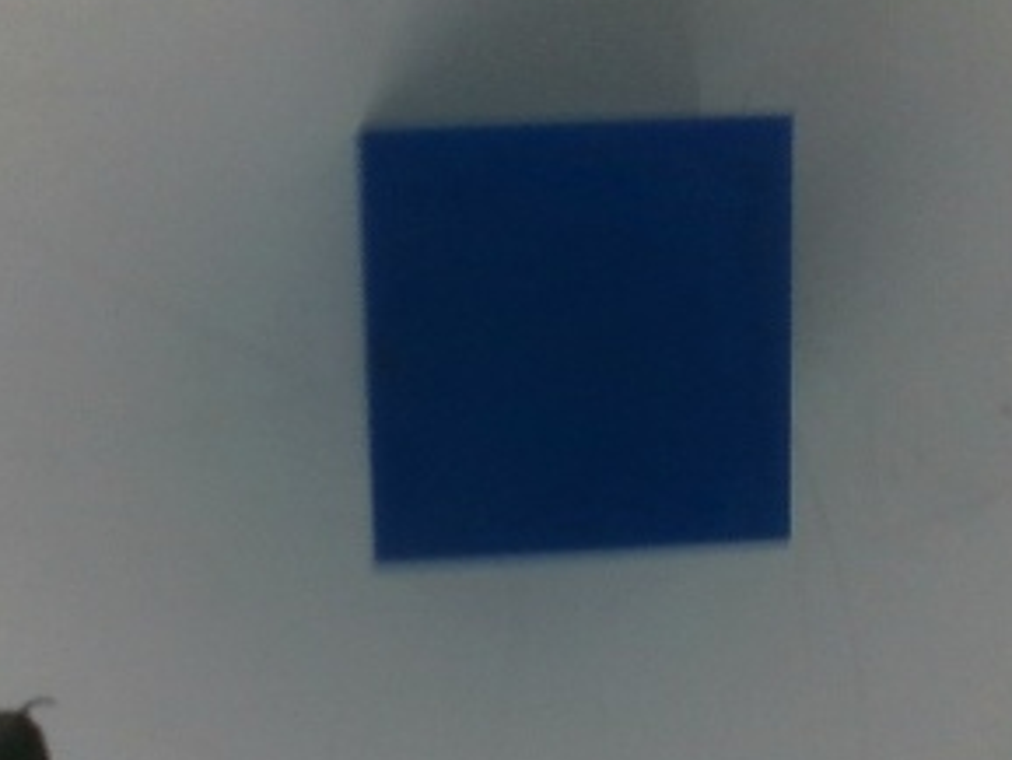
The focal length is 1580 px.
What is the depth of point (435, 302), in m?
0.186
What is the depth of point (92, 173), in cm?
22.0
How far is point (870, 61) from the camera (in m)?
0.229
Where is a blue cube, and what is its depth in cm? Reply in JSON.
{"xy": [579, 341], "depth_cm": 18.8}
